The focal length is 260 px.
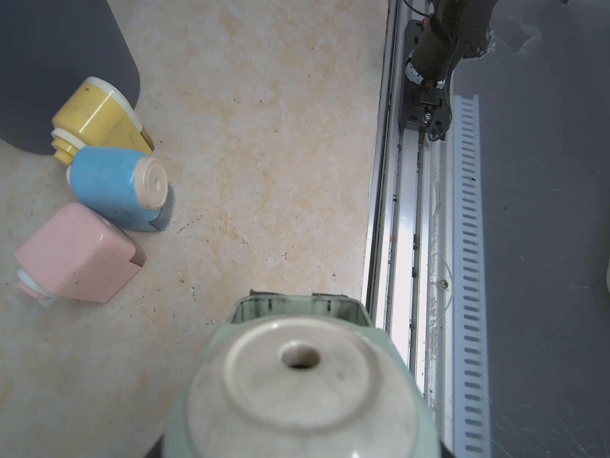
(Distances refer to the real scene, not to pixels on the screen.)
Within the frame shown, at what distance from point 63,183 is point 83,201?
11.3cm

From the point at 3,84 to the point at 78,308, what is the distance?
200mm

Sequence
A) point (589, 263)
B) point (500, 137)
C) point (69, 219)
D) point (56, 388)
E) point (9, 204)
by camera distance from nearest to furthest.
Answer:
point (69, 219) → point (56, 388) → point (9, 204) → point (589, 263) → point (500, 137)

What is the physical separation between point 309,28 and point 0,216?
18.73 inches

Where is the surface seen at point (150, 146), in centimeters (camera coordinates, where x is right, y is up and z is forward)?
(-19.3, 9.6, 31.2)

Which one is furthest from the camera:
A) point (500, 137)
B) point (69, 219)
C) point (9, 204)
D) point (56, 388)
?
point (500, 137)

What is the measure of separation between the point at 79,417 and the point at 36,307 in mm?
114

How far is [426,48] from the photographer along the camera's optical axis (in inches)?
13.95

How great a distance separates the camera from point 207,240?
0.29 metres

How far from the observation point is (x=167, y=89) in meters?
0.35

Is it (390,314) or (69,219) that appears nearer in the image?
(69,219)

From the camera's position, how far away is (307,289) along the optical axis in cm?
28.7

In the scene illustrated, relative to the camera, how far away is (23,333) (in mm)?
235

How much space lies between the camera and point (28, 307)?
24.3cm

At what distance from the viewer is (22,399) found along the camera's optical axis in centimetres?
21.7

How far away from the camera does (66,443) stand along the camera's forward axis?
21.1 cm

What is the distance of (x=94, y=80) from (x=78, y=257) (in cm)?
16.3

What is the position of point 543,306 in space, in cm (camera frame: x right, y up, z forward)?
(27.7, -8.5, 31.4)

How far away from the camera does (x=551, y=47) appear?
469mm

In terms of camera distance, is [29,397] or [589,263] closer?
[29,397]

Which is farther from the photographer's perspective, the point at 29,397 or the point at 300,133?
the point at 300,133

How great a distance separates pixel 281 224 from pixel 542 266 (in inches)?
12.68

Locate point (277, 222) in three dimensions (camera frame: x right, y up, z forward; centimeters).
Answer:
(-3.4, 0.6, 30.8)
